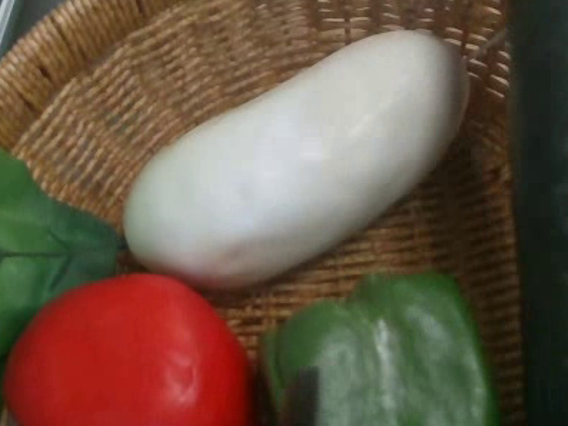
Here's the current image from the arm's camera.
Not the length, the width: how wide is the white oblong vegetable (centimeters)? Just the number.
5.4

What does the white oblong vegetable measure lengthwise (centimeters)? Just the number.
12.5

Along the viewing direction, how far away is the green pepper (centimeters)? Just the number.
23.0

